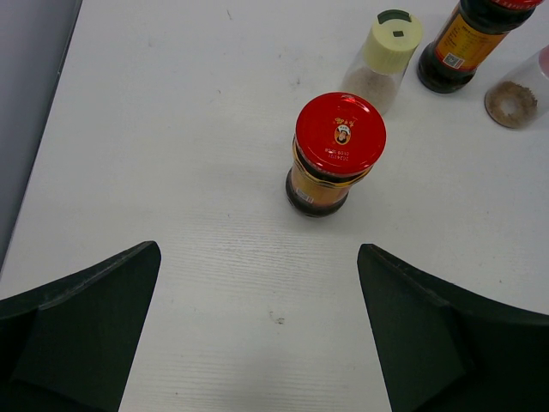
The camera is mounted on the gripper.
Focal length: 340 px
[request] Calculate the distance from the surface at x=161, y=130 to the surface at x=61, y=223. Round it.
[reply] Approximately 14 cm.
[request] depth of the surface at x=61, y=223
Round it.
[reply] Around 35 cm.
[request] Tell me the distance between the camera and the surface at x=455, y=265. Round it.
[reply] It's about 34 cm away.
